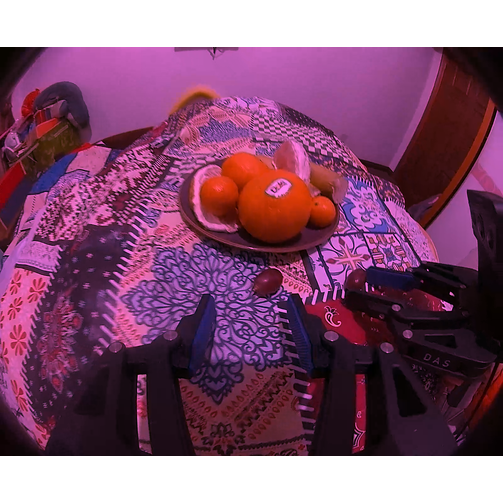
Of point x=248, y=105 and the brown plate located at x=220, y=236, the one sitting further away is point x=248, y=105.
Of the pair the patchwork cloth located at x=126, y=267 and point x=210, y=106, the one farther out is point x=210, y=106.
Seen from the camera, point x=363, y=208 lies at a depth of 25 cm.
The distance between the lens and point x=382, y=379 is 4 cm.
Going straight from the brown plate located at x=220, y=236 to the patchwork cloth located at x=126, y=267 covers 9 cm.
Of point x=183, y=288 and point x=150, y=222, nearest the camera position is point x=183, y=288.
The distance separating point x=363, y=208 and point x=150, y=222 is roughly 28 cm.
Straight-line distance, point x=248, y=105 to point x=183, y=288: 54 cm.
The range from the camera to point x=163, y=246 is 17 cm.
